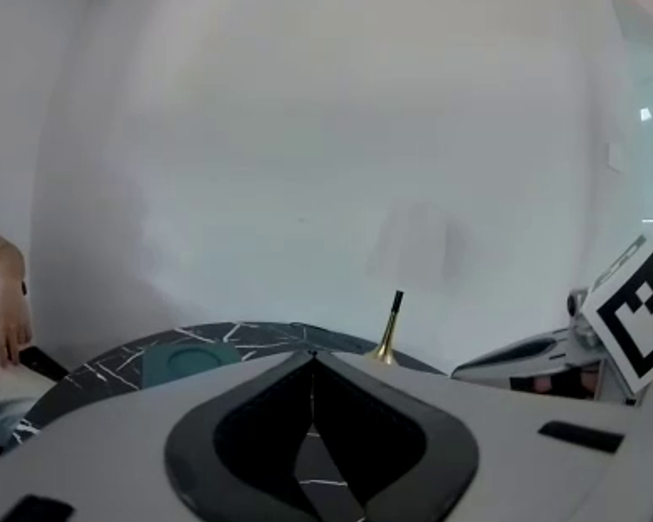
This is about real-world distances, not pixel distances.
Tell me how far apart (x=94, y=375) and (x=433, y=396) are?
0.496 meters

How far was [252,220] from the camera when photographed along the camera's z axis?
2.197 ft

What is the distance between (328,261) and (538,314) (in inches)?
26.91

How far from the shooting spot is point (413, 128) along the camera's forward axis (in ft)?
1.983

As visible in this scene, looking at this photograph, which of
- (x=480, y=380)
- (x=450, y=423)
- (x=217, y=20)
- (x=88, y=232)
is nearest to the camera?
(x=450, y=423)

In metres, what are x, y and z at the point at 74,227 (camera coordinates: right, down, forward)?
(-0.958, -0.099, 0.708)

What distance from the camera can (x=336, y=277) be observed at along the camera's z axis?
2.248ft

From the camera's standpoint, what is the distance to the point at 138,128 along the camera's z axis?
63.4 cm

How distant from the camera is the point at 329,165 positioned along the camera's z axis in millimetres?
634

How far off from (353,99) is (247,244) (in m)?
0.495

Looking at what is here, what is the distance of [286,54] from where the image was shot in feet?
1.903

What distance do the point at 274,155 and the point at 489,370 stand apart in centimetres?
64.8

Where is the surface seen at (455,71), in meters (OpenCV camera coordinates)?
(0.381, -0.529, 0.564)

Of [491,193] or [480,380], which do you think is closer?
[480,380]

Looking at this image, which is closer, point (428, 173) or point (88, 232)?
point (428, 173)

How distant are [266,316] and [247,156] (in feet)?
1.494

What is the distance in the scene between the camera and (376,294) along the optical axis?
27.08 inches

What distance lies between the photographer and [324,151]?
0.628 meters

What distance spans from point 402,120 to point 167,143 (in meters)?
0.700

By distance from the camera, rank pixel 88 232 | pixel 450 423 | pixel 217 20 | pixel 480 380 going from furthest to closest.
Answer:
pixel 88 232
pixel 217 20
pixel 480 380
pixel 450 423

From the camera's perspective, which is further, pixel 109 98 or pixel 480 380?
pixel 109 98

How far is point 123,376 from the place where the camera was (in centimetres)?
33.8

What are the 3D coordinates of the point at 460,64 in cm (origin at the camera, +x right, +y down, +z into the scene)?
(40.1, -55.4, 55.9)
